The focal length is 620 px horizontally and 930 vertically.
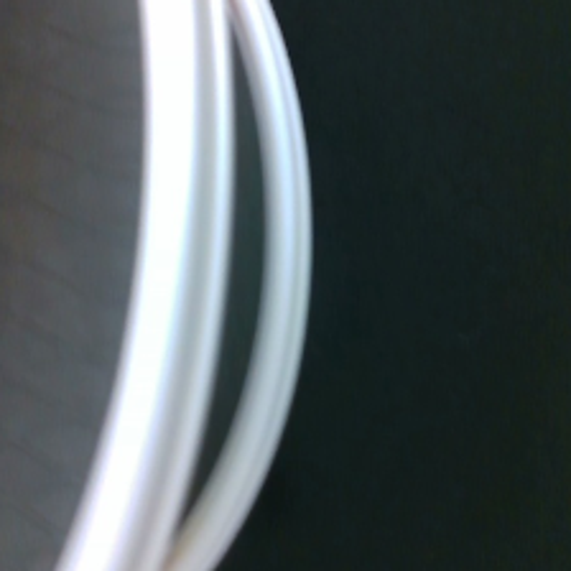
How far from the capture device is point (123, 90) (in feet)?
0.506

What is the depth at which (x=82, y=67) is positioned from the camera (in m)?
0.156

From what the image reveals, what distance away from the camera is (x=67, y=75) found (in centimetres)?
15.7

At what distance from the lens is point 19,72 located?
0.520 feet

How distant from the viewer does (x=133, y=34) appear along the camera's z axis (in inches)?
6.07

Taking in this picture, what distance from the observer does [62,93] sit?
6.17 inches

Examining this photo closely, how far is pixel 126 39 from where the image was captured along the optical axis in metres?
0.155

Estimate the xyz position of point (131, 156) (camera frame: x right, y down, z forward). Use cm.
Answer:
(-4.0, -2.1, 15.3)

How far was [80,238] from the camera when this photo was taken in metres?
0.154

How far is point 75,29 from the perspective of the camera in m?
0.157
